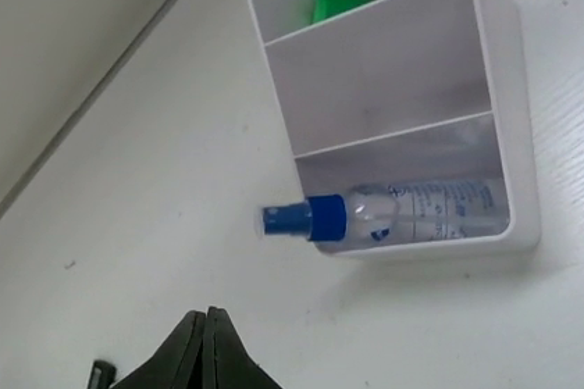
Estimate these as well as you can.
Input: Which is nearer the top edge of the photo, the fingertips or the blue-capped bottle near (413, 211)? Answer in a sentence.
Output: The blue-capped bottle near (413, 211) is closer to the top edge than the fingertips.
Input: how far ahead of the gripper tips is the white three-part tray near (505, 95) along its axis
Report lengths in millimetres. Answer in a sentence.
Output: Ignoring sideways offset, the white three-part tray near (505, 95) is ahead of the fingertips along the tool axis by 115mm.
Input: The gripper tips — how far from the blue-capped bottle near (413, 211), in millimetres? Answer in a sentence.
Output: The gap from the gripper tips to the blue-capped bottle near (413, 211) is around 147mm.
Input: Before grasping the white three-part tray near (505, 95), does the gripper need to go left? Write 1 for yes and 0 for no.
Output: 0
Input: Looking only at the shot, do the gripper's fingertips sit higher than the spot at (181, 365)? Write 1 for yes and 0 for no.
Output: 1.
